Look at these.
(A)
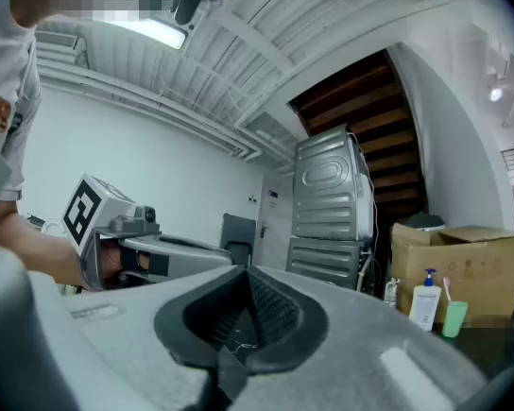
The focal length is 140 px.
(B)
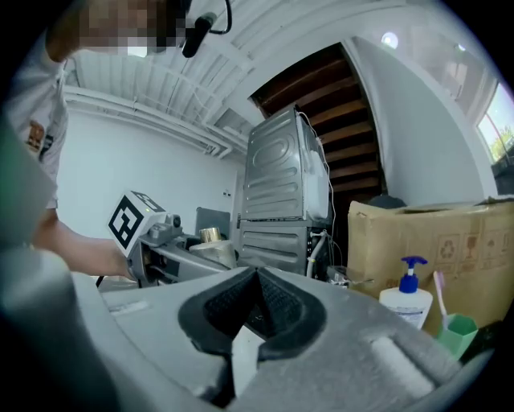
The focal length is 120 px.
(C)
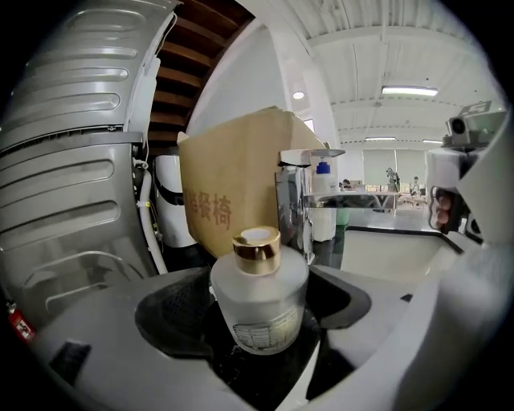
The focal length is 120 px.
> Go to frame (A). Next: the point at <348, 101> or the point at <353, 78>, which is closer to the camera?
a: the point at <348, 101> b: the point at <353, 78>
b
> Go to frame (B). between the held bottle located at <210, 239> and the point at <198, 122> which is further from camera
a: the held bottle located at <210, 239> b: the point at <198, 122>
b
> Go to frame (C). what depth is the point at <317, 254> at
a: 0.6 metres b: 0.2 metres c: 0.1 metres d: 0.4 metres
b
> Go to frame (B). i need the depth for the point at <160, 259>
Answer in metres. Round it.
0.1 metres
